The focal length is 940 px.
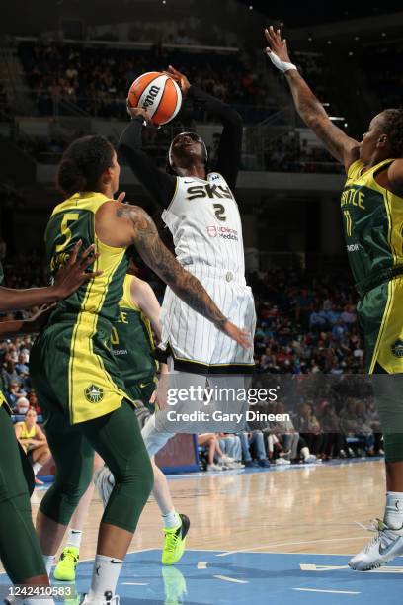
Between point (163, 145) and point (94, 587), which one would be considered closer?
point (94, 587)

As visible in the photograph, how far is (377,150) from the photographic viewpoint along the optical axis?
4539mm

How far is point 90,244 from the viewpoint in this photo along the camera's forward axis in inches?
156

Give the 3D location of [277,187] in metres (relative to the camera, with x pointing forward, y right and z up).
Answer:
(25.41, 2.04, 3.11)

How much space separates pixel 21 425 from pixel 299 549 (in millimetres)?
6586

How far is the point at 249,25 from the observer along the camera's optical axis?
98.4ft

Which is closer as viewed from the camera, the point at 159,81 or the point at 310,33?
the point at 159,81

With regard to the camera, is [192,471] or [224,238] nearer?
[224,238]

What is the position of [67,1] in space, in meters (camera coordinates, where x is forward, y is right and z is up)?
(28.45, -4.05, 9.11)

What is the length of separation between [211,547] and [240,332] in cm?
328

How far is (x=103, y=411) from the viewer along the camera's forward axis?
12.6 ft

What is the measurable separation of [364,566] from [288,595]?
774 mm

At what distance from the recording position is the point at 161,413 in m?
5.96

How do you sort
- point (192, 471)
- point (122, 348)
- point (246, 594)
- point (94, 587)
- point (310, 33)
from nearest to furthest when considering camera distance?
point (94, 587), point (246, 594), point (122, 348), point (192, 471), point (310, 33)

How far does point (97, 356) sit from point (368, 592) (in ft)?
7.24

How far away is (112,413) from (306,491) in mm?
8257

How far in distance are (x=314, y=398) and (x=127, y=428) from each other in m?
12.9

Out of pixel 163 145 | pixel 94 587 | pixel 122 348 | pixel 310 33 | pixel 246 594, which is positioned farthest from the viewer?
pixel 310 33

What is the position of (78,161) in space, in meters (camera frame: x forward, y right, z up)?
(4.14, -0.54, 0.62)

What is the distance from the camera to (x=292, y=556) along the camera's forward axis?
6.52 meters

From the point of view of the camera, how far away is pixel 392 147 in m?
4.52

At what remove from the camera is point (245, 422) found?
817 centimetres

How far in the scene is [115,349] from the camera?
604cm
